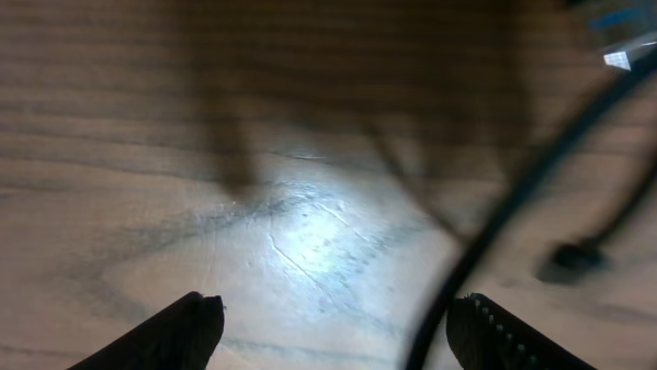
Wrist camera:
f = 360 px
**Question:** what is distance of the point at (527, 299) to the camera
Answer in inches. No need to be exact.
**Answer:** Estimated at 5 inches.

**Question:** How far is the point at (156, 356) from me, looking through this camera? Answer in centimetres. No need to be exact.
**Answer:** Close to 7 centimetres.

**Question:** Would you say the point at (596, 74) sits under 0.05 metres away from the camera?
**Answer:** no

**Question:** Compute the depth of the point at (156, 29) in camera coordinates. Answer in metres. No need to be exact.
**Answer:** Its depth is about 0.11 metres.

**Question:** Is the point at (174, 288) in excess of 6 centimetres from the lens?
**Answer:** yes

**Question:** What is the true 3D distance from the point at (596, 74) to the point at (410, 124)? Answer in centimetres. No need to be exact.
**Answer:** About 6 centimetres.

